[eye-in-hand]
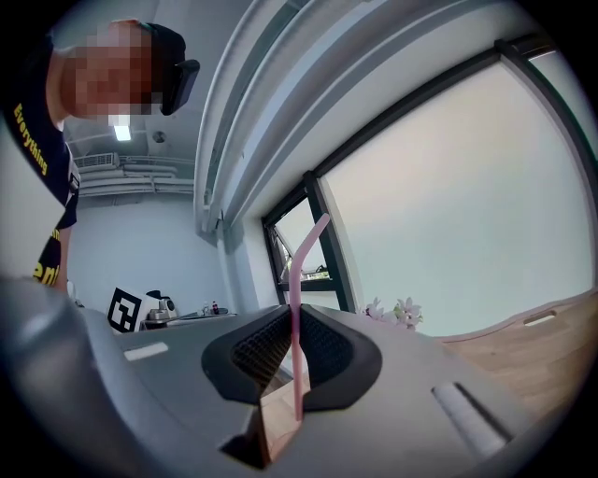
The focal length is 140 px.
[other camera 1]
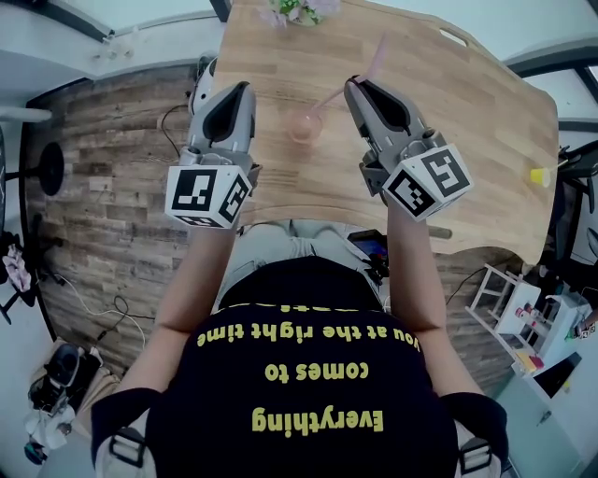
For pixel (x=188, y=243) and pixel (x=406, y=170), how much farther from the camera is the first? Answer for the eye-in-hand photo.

140.2 cm.

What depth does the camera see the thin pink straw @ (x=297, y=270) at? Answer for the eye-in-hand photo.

10.2 cm.

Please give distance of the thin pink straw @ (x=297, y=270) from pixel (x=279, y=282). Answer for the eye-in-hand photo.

157.1 cm.

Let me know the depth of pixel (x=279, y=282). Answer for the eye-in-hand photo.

157.0 cm.

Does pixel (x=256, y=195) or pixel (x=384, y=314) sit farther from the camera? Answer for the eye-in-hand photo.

Pixel (x=256, y=195).

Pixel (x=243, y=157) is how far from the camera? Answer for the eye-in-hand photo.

101.2 cm.

